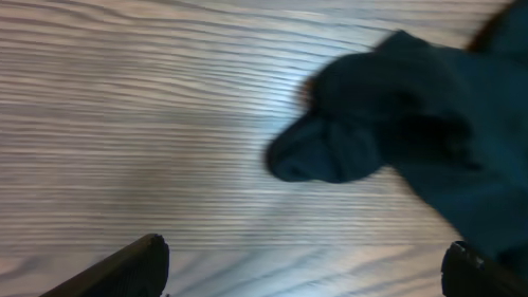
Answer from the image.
If you were moving the black garment at (516, 153) instead, would you move it right or left, as the camera sees it, to put it dead centre?
left
Is the black garment at (516, 153) neither left of the centre nor in the exact middle of the photo?
yes
